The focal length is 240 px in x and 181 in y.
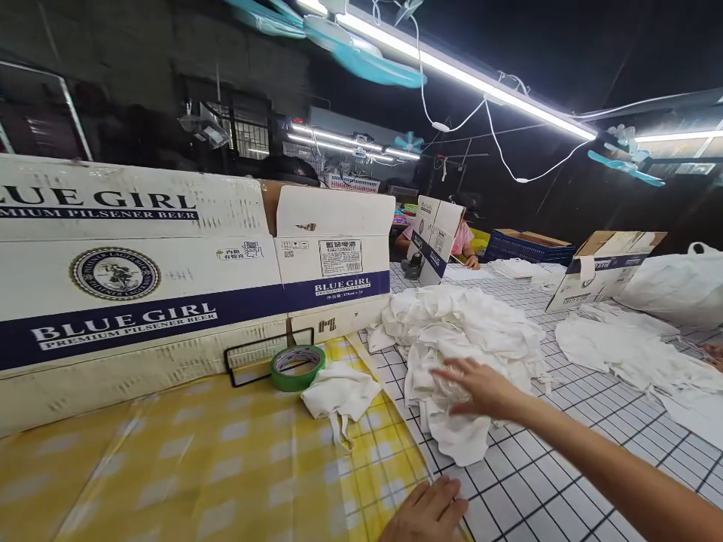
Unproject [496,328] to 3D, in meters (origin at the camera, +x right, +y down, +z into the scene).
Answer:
(0.320, 0.186, 0.518)

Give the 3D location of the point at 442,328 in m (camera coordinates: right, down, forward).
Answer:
(0.184, 0.177, 0.527)

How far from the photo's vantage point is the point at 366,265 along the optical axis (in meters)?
0.579

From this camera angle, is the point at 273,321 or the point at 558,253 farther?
the point at 558,253

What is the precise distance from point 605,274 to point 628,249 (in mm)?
165

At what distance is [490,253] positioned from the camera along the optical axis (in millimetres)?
2430

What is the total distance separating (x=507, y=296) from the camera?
3.172 feet

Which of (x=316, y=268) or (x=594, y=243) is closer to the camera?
(x=316, y=268)

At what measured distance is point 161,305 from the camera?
457 millimetres

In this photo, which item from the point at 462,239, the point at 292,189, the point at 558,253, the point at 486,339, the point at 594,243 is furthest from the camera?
the point at 558,253

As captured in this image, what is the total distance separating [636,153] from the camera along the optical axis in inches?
30.60

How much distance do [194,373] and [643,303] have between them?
1755 mm

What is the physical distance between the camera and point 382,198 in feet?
1.685

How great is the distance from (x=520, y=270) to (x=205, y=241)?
1.492 metres

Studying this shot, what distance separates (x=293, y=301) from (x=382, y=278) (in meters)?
0.206

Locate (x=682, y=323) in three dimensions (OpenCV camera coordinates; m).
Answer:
(1.507, 0.343, 0.799)

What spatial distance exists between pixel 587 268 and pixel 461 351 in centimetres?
68.6

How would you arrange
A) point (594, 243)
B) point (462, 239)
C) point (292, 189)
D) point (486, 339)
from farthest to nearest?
point (462, 239), point (594, 243), point (486, 339), point (292, 189)

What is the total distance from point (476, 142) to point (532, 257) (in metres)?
2.750

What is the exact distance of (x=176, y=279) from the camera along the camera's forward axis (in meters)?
0.448

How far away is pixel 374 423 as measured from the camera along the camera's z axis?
1.423ft

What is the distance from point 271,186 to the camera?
1.461ft

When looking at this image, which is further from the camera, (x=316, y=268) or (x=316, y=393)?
(x=316, y=268)
